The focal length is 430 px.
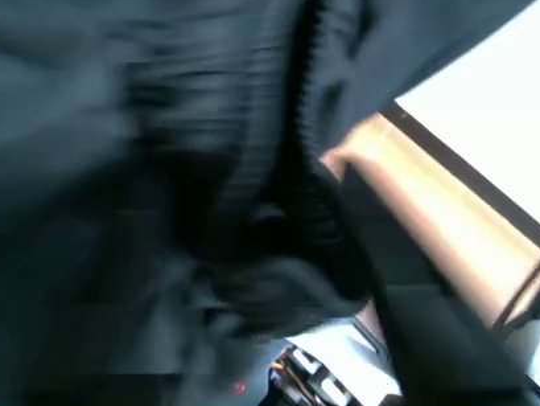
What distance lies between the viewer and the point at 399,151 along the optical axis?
151.3 cm

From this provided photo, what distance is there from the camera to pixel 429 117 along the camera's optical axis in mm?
1435

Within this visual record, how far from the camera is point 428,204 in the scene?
1.475 meters

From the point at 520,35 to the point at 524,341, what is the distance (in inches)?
38.23

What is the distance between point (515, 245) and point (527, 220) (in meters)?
0.093

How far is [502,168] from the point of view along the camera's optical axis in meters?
1.387

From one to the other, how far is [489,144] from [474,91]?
178 millimetres

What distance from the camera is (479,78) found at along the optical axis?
1239mm

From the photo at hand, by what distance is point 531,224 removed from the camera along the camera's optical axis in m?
1.442

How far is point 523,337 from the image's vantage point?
1.266ft

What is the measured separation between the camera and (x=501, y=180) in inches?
55.92

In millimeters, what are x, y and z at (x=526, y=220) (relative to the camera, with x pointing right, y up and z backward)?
(781, -51, -1445)

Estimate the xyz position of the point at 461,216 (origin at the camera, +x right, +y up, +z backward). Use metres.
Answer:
(0.608, -0.040, -1.483)

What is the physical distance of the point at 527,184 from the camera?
4.476ft

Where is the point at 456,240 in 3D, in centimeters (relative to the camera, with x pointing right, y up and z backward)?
(57.9, -11.4, -145.5)
